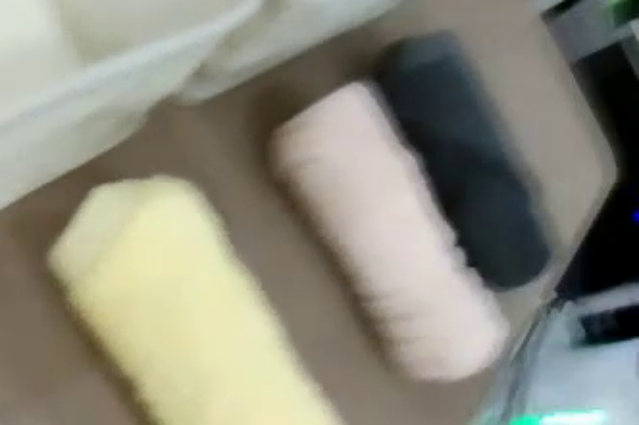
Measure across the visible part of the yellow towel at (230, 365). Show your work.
Actual size ≈ 8.0 cm
Edge pixels: (153, 417), (283, 330)
Size in the image = √((283 − 153)² + (417 − 330)²) = 156 px
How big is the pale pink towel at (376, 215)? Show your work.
Actual size ≈ 20.9 cm
Edge pixels: (310, 109), (475, 371)
Size in the image = √((475 − 310)² + (371 − 109)²) = 310 px
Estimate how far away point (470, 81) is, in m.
0.524
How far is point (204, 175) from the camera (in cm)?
43.2
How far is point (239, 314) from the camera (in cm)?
33.7
